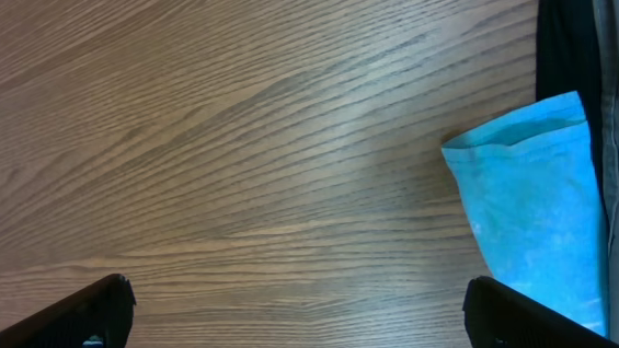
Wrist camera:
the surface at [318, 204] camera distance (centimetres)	29.7
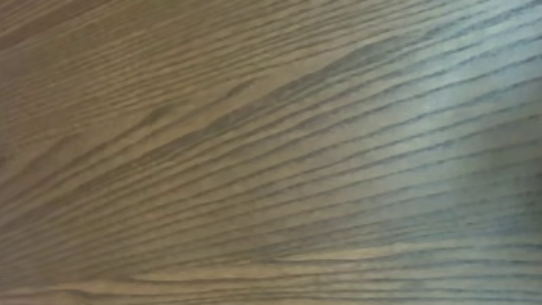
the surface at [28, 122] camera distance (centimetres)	43.8
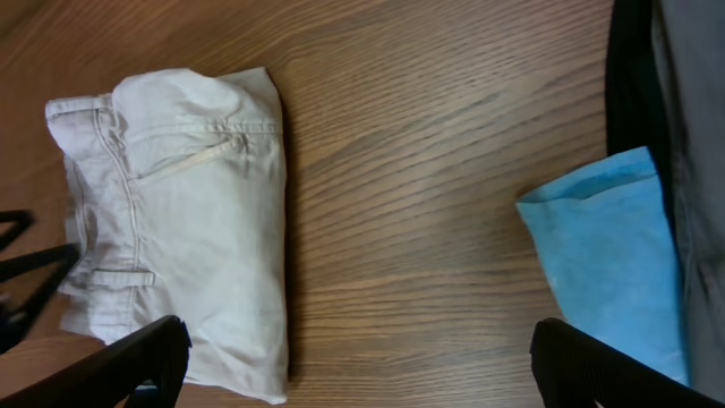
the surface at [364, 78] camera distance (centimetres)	29.8
